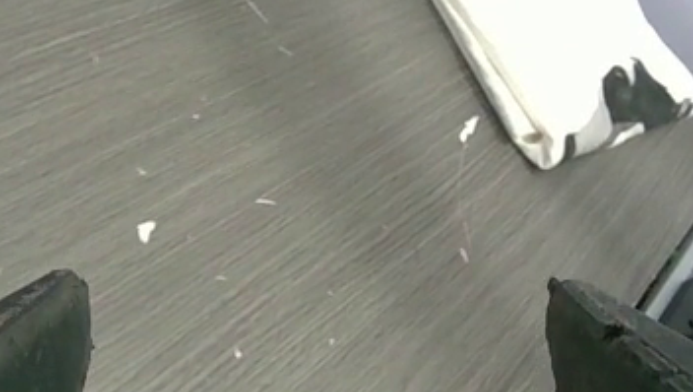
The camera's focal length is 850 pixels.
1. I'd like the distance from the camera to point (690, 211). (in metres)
0.634
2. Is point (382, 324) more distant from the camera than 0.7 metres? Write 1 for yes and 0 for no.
0
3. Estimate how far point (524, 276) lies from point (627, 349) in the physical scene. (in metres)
0.381
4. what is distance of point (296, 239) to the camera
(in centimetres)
39.4
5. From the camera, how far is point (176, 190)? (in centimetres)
36.6
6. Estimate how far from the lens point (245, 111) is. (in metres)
0.410
